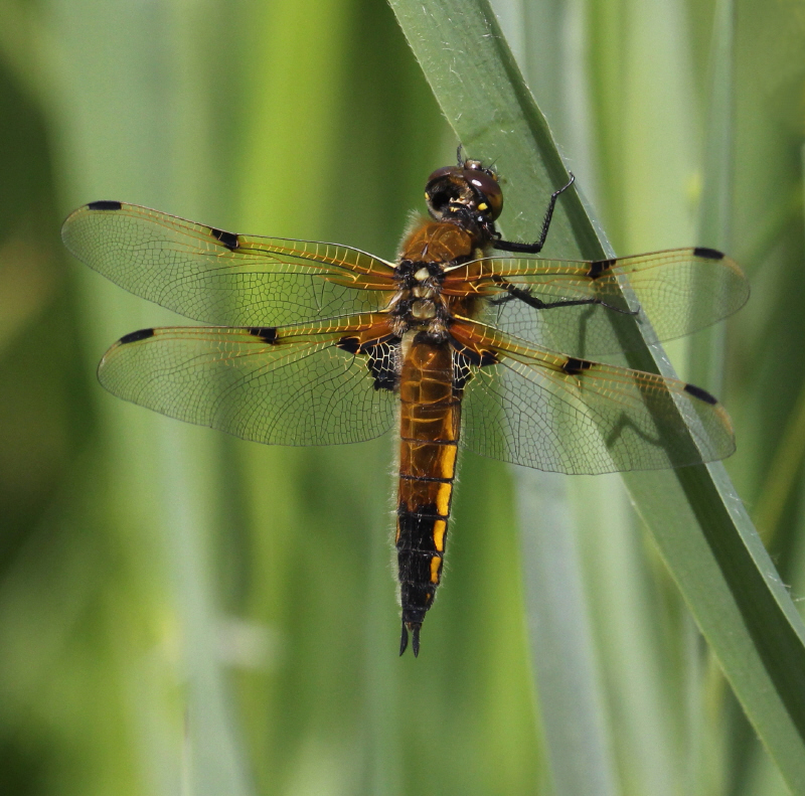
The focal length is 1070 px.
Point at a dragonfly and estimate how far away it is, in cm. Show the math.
Position in the image: (415, 345)
Endpoints: (67, 245), (716, 401)
Size in the image = √((716 - 67)² + (401 - 245)²) = 667 px
True size ≈ 6.0 cm
Depth = focal length · true size / size in the image = 1070 · 6.0 / 667 = 9.6 cm
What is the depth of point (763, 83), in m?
0.101
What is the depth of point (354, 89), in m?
0.099
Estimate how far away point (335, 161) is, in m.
0.098
